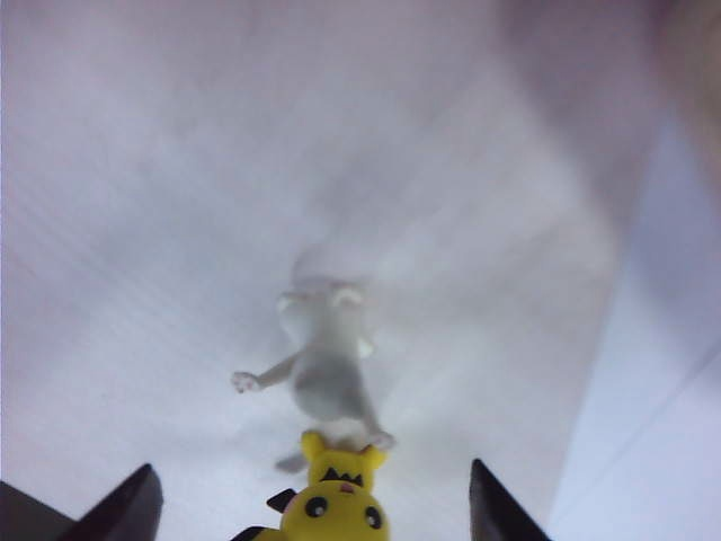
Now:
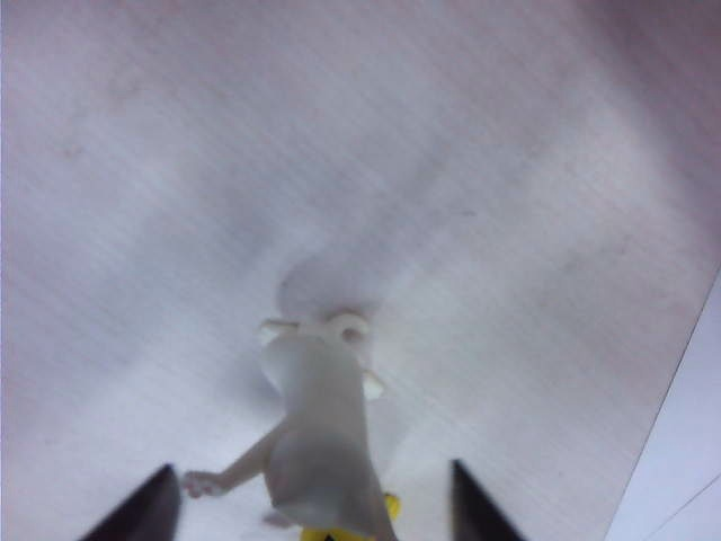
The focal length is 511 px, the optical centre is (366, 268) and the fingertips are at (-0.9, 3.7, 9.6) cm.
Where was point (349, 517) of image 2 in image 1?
[348, 401]
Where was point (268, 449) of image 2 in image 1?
[291, 364]
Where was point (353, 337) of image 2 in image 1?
[349, 305]
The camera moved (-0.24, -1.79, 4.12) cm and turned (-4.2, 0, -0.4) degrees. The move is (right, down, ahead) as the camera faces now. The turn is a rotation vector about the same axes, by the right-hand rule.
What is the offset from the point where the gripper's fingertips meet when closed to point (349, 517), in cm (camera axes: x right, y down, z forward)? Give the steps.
In image 1: (348, 401)
Lens distortion: small
Without the rotation = (348, 401) rotated by (4.2, 0, 0.4) degrees = (348, 362)
Parallax in y = 362 - 517 = -155 px
Pixels from centre = 362 - 268 = 94 px
Depth = (focal length · move down - pixels from centre · move ahead) / parallax = (511 · (-1.79) - 94 · 4.12) / (-155) = (-914.69 - 387.28) / (-155) = -1301.97 / (-155) = 8.4 cm
Right of the camera = (x - centre x) · depth / focal length = (349 - 366) · 8.4 / 511 = -0.3 cm
Down from the camera = (y - centre y) · depth / focal length = (517 - 268) · 8.4 / 511 = 4.1 cm
From the fingertips = (right, down, depth) - fingertips = (-0.3, 4.1, 8.4) - (-0.9, 3.7, 9.6) = (0.6, 0.4, -1.2) cm
Between the fingers? yes
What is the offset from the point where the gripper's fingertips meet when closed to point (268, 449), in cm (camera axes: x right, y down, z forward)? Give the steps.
In image 1: (291, 364)
Lens distortion: small
Without the rotation = (291, 364) rotated by (4.2, 0, 0.4) degrees = (291, 325)
Parallax in y = 325 - 449 = -124 px
Pixels from centre = 325 - 268 = 57 px
Depth = (focal length · move down - pixels from centre · move ahead) / parallax = (511 · (-1.79) - 57 · 4.12) / (-124) = (-914.69 - 234.84) / (-124) = -1149.53 / (-124) = 9.3 cm
Right of the camera = (x - centre x) · depth / focal length = (268 - 366) · 9.3 / 511 = -1.8 cm
Down from the camera = (y - centre y) · depth / focal length = (449 - 268) · 9.3 / 511 = 3.3 cm
From the fingertips = (right, down, depth) - fingertips = (-1.8, 3.3, 9.3) - (-0.9, 3.7, 9.6) = (-0.9, -0.4, -0.3) cm
Between the fingers? yes
